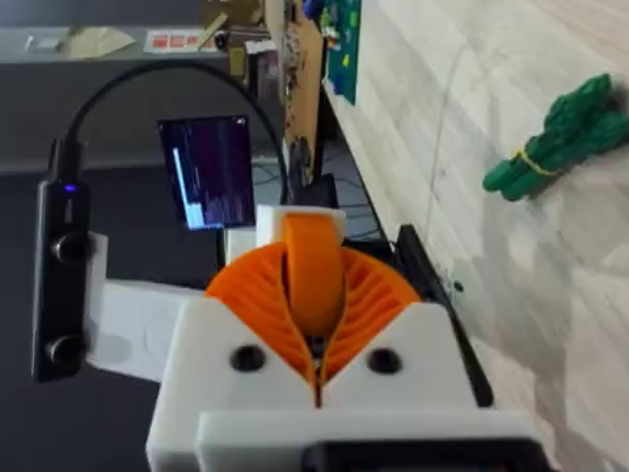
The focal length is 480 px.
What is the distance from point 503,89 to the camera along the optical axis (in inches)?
12.67

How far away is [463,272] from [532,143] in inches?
6.35

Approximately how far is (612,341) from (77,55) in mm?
3757

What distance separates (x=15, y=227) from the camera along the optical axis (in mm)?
2956

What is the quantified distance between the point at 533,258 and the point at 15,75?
146.29 inches

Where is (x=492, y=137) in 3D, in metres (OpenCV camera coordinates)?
(0.125, -0.070, 0.340)

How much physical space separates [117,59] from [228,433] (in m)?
3.61

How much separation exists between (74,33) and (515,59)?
13.352 ft

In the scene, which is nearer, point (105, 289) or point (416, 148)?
point (105, 289)

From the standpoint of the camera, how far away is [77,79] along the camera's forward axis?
325.1 centimetres

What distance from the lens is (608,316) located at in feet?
0.81

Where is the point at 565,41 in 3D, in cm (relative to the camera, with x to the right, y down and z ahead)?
(13.6, -10.6, 26.2)

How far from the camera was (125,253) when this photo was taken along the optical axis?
120.20 inches

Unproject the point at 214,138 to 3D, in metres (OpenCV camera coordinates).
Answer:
(-0.435, -0.423, 2.060)

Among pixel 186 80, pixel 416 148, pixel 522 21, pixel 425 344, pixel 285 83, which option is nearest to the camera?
pixel 425 344

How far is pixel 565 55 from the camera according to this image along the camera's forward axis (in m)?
0.26

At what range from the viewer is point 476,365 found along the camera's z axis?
1.258 ft

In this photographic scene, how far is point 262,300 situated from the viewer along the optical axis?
0.16 metres

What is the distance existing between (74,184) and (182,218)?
2111 mm

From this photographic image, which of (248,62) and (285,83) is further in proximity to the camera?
(248,62)

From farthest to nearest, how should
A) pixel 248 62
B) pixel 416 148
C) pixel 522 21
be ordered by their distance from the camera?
pixel 248 62
pixel 416 148
pixel 522 21

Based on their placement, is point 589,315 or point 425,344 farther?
point 589,315

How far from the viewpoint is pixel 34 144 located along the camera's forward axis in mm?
3447
